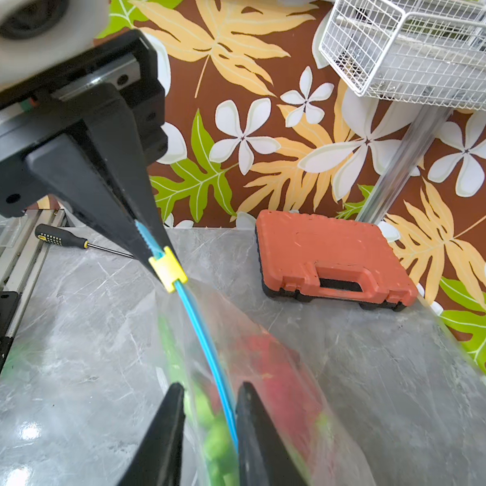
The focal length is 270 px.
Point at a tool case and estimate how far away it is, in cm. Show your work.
Location: (330, 263)
Endpoints: (258, 252), (402, 267)
Size in the image = √((402 − 258)² + (267 − 252)²) = 145 px
Real size ≈ 27.0 cm
Distance from the camera = focal length × real size / size in the image = 270 × 27.0 / 145 = 50.3 cm
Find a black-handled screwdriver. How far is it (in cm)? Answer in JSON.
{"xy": [60, 240], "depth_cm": 50.4}
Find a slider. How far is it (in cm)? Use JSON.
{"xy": [168, 269], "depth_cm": 12.4}
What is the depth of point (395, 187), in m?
0.632
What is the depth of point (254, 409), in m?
0.079
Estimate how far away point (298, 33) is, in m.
0.432
